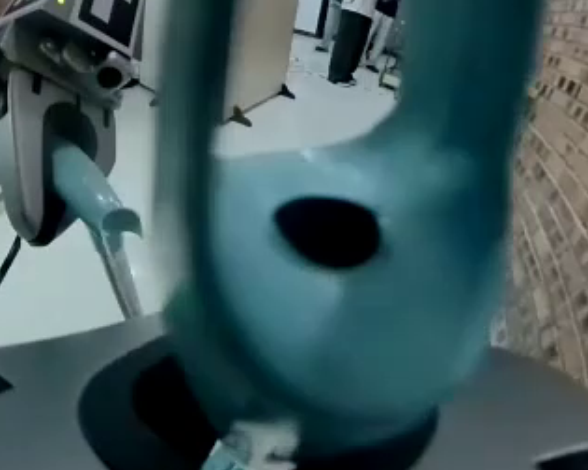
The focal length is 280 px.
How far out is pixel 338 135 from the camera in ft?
5.956

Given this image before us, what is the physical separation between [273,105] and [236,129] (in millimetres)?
535

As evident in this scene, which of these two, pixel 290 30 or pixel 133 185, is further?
pixel 290 30

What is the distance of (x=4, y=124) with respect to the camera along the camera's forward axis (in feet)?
0.338

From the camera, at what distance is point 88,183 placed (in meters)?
0.138

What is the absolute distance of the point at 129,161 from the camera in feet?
3.932

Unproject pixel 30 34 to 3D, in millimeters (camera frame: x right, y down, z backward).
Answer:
(-158, -109, -96)

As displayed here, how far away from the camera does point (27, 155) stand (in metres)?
0.111

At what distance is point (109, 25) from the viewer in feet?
0.409

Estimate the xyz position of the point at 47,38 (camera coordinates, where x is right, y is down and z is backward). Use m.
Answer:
(-0.151, -0.111, -0.104)

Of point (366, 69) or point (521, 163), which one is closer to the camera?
point (521, 163)

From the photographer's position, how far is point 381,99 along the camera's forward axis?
2540mm

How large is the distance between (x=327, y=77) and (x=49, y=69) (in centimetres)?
310.1

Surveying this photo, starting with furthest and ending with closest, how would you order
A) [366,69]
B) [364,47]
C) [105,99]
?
[366,69] → [364,47] → [105,99]

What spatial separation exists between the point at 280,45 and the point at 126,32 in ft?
6.561

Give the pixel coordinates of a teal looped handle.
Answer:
[359, 224]

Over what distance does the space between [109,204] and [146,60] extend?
2.083 metres

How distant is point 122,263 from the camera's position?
0.488 ft
